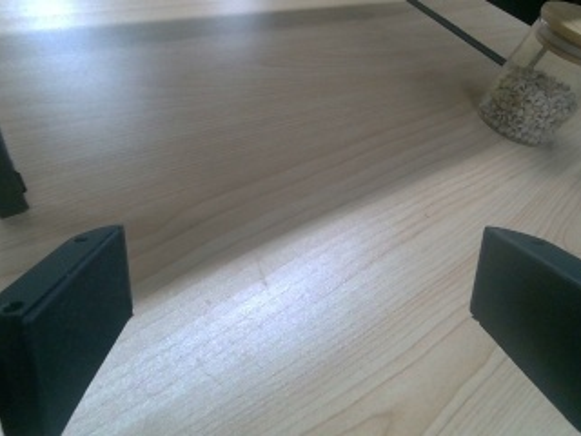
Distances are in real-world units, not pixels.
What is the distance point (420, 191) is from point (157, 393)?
0.557ft

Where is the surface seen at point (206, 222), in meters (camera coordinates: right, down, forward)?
(-0.039, 0.002, 0.178)

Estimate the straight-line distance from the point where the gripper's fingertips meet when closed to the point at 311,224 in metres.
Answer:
0.078

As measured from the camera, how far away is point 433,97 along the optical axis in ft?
0.998

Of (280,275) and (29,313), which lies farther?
(280,275)

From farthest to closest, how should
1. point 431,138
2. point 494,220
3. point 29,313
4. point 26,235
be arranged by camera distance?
point 431,138 > point 494,220 > point 26,235 > point 29,313

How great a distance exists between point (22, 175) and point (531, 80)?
29.8 cm

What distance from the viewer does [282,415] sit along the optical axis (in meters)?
0.133

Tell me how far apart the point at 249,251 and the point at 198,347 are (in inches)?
1.90

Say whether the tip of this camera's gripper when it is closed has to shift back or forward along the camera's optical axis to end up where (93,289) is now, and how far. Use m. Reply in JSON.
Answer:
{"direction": "back", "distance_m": 0.037}

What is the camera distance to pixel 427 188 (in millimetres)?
231

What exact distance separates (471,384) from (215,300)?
0.105 meters

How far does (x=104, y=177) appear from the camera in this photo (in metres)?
0.182

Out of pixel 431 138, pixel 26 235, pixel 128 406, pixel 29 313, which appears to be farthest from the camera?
pixel 431 138

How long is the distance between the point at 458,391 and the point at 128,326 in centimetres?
12.6

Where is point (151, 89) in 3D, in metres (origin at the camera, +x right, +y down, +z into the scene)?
(-0.084, -0.078, 0.234)

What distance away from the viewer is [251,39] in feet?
0.994

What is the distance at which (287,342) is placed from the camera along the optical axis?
150 millimetres

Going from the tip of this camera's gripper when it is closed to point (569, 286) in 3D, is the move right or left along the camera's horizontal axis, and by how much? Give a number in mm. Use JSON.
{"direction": "right", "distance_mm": 41}

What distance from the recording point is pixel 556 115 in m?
0.266

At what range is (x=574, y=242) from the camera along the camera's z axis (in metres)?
0.228

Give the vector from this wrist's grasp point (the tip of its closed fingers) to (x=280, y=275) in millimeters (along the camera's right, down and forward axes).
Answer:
(-7, 17, 55)

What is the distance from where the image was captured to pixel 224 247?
171 millimetres

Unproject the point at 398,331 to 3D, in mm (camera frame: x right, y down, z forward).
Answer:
(44, 47, 164)

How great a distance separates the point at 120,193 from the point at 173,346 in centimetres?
7.8

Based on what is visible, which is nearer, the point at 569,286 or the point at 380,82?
the point at 569,286

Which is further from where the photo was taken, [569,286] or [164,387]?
[164,387]
